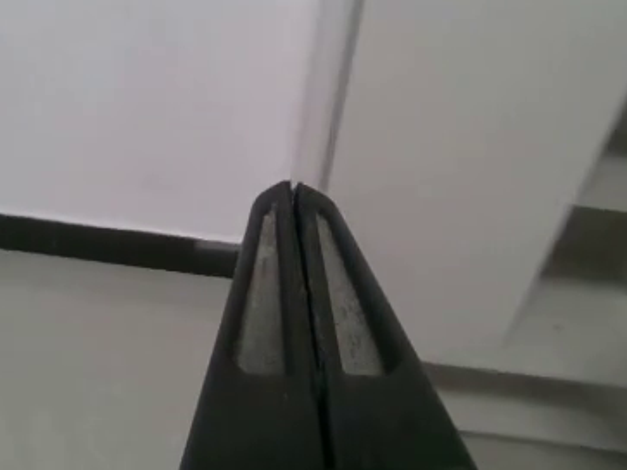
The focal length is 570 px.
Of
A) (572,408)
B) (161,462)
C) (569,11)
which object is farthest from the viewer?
(572,408)

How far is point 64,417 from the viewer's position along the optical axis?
0.615 m

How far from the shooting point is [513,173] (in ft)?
1.583

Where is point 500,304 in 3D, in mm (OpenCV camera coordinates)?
(179, 68, 572)

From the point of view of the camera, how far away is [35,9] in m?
0.606

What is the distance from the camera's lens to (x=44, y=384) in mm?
637

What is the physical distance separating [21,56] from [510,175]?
55.7 cm

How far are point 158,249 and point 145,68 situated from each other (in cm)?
25.8

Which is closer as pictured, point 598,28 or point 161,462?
point 598,28

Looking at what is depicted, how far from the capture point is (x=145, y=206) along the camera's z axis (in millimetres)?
751

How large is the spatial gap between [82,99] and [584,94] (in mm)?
540

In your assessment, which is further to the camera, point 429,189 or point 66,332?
point 66,332

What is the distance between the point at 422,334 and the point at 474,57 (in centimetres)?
28.5

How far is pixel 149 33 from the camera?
0.629 m

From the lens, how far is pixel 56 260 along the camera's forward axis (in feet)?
2.550

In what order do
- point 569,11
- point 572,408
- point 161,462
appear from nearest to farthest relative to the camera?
1. point 569,11
2. point 161,462
3. point 572,408

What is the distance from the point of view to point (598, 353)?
678 mm

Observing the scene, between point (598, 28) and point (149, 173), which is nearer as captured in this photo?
point (598, 28)

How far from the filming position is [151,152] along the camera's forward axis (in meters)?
0.709

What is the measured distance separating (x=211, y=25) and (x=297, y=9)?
99mm

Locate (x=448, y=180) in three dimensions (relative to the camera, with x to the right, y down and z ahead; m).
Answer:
(0.110, -0.046, 0.483)

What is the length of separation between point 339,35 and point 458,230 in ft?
0.672

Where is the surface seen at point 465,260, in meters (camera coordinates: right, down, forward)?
(0.137, 0.023, 0.536)
